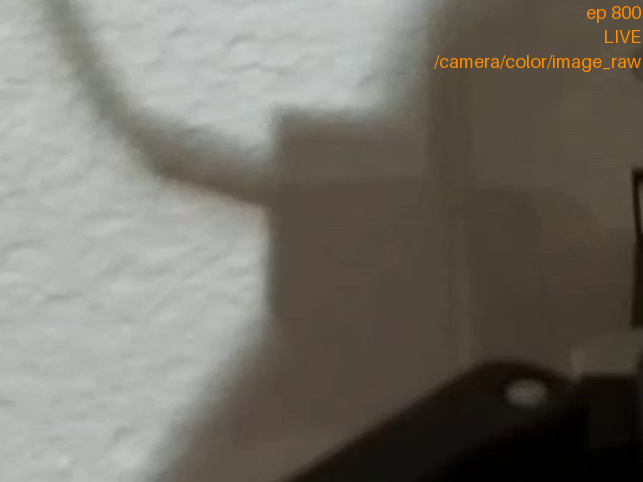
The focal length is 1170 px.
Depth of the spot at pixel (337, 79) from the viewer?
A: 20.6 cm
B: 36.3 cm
A
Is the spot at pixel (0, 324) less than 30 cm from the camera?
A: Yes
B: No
A
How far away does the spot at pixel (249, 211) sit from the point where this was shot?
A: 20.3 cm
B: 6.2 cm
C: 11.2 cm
A
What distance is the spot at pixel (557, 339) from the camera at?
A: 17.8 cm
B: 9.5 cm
A
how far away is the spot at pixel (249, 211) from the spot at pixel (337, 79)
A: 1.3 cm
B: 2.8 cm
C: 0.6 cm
B
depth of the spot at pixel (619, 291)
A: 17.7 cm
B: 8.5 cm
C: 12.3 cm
A
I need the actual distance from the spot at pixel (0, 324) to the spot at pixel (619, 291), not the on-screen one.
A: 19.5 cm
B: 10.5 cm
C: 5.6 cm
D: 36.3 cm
B
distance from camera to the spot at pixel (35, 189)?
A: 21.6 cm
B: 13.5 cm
A
